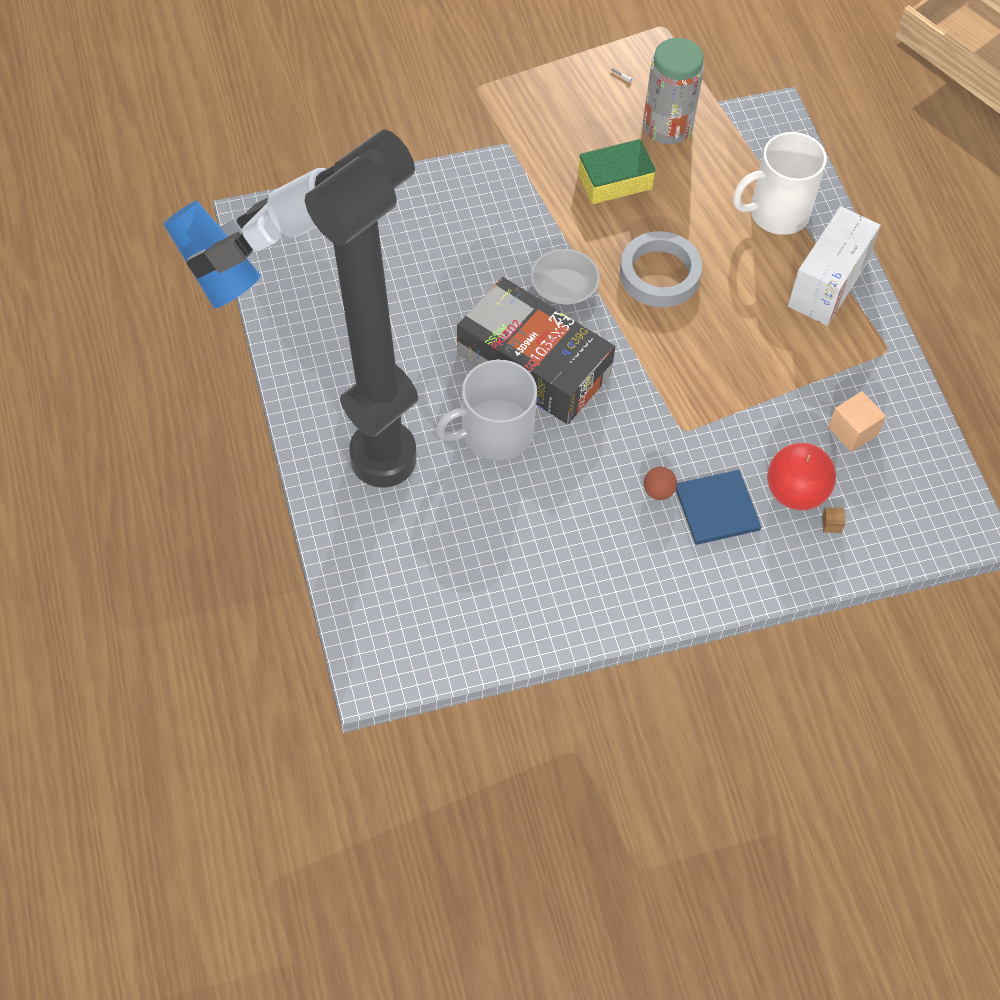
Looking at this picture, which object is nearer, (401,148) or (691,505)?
(401,148)

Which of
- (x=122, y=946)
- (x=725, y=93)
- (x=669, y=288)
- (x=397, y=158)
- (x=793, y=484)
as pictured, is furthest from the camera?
(x=725, y=93)

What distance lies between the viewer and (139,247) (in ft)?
9.992

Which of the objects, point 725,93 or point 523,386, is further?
point 725,93

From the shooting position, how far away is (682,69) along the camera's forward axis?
7.023 ft

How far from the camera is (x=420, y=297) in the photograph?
6.965 ft

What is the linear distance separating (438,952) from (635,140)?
1.191 meters

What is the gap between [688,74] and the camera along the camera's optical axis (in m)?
2.142

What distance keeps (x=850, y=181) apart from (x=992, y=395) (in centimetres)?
52.2

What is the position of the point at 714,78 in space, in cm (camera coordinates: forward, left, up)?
(328.5, -42.4, 83.3)

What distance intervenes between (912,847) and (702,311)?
37.07 inches

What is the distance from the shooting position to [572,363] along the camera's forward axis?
2.001 metres

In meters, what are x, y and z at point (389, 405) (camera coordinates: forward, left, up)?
(1.858, 0.124, 0.106)

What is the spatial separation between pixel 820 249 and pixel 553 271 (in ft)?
1.111

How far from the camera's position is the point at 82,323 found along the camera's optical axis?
2960 millimetres

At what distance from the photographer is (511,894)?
2.473 metres

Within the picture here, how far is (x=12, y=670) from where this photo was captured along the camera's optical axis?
8.627 ft
